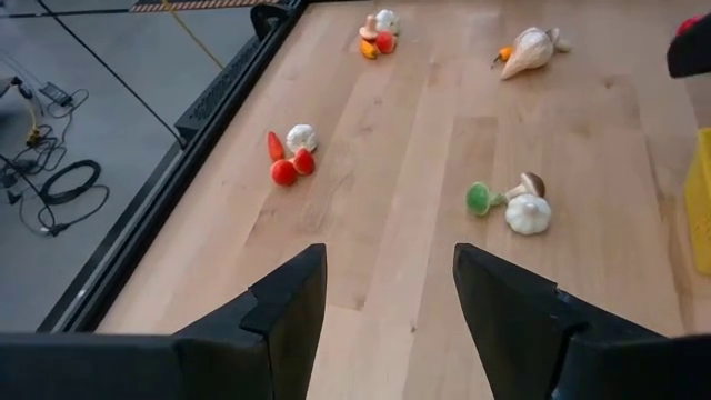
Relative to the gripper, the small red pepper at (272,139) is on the left.
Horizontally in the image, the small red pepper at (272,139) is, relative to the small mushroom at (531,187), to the left.
